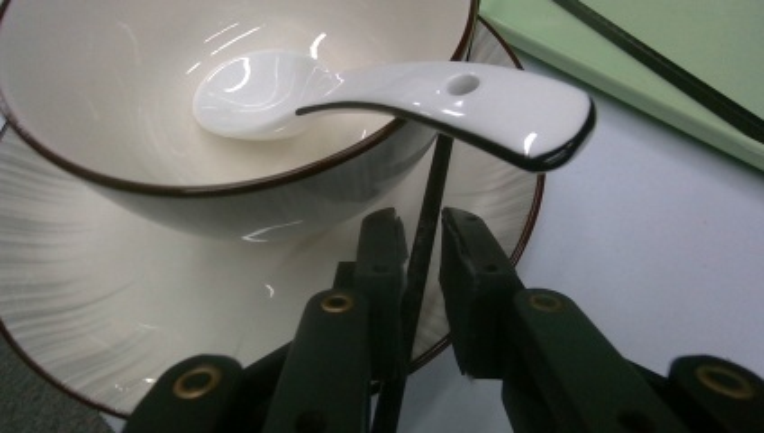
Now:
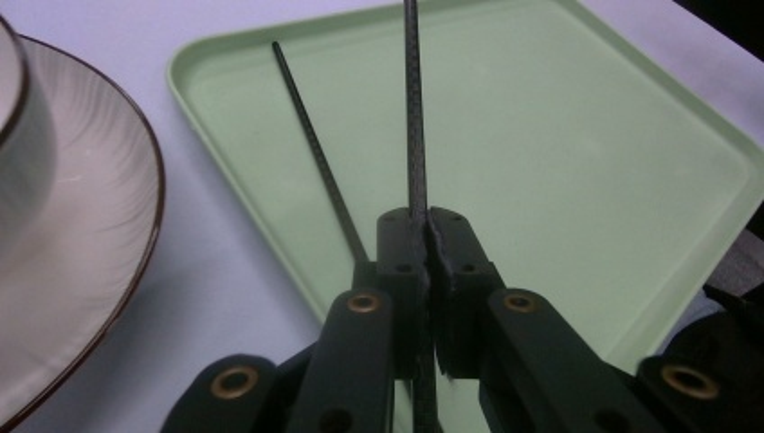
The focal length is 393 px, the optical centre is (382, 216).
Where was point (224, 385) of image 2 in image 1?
on the gripper
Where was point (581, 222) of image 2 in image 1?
out of view
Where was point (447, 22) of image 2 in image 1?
out of view
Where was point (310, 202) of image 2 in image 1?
[569, 32]
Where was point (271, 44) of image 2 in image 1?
out of view
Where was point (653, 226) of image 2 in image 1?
out of view
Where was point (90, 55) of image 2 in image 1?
out of view
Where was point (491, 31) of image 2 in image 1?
out of view
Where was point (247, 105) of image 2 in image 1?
out of view
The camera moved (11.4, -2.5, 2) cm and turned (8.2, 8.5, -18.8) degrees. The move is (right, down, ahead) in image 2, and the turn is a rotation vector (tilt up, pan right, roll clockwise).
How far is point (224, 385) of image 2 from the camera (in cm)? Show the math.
In image 1: it moves with the camera, so can't triangulate
Estimated depth ≈ 5.8 cm
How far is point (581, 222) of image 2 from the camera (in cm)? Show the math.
In image 1: out of view, so can't triangulate
Estimated depth ≈ 23.0 cm
